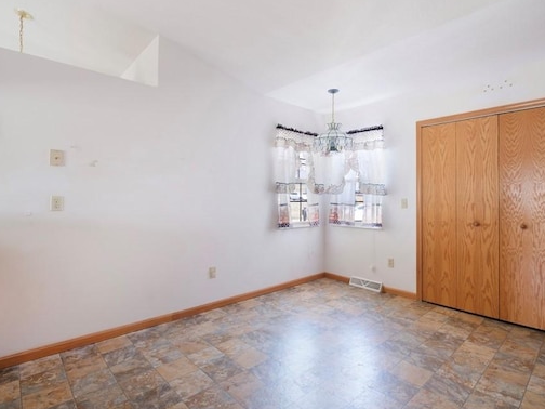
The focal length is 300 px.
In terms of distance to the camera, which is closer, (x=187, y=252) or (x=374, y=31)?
(x=374, y=31)

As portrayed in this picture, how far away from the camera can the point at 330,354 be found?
2.32m

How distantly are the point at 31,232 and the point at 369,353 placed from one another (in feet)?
8.66

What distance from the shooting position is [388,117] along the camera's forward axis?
371 centimetres

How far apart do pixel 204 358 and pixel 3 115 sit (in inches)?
86.6

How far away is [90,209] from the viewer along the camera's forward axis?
2.45m

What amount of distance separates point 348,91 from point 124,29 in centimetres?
236

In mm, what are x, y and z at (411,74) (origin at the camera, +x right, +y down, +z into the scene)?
(1384, -1295, 2940)

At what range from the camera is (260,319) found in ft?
9.67

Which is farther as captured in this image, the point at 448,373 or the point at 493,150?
the point at 493,150

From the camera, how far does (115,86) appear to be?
99.8 inches

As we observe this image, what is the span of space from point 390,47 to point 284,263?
105 inches

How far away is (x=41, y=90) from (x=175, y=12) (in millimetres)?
1139

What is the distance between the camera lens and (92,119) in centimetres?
244

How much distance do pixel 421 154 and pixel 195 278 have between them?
111 inches

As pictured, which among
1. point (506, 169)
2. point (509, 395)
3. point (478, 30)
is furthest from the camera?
point (506, 169)

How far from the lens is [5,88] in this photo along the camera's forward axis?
212cm

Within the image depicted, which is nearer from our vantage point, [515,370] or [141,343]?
[515,370]

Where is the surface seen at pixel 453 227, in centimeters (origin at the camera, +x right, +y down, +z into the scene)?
(194, 25, 318)

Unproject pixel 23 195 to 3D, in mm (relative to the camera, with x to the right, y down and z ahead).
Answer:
(-1753, -66, 2186)

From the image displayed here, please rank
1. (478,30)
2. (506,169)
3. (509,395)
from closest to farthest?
(509,395), (478,30), (506,169)

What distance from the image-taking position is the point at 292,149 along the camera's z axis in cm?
393

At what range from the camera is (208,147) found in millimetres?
3123
